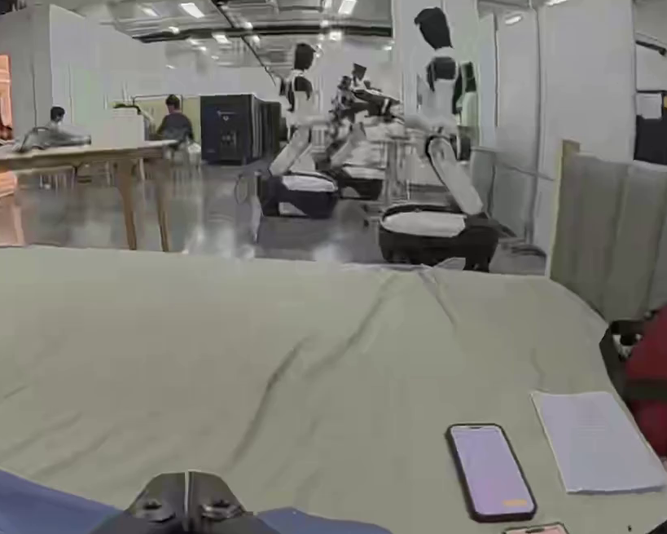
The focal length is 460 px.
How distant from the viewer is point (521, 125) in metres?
3.498

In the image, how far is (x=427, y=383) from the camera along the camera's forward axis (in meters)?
0.691

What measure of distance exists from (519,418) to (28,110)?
7.861 metres

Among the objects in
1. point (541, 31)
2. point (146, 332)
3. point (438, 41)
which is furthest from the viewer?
point (541, 31)

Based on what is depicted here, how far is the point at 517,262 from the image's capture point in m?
3.178

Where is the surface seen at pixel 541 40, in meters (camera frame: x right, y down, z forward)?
(1.627, -1.597, 3.003)

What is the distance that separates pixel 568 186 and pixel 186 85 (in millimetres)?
8221

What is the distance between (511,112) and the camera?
364.8 centimetres

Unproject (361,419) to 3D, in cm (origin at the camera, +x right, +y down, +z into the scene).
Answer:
(4.3, 19.6, 59.0)

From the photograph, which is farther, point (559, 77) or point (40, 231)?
point (40, 231)

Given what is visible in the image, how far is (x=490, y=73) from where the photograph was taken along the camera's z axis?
405.2cm

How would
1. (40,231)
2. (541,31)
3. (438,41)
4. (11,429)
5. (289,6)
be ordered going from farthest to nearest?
(289,6), (40,231), (541,31), (438,41), (11,429)

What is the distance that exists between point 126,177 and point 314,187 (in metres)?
2.178

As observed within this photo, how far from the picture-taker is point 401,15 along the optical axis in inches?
218.34

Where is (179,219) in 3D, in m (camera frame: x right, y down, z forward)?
(-1.373, -0.437, 3.992)

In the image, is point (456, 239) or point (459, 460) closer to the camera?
point (459, 460)

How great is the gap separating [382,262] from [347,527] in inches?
101.51

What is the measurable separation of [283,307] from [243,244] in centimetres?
236.3

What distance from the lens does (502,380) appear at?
709 mm

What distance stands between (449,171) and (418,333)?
2016 millimetres

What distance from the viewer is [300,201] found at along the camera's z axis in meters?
4.027

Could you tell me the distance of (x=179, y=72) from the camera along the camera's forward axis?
310.67 inches

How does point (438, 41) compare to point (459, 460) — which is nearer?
point (459, 460)
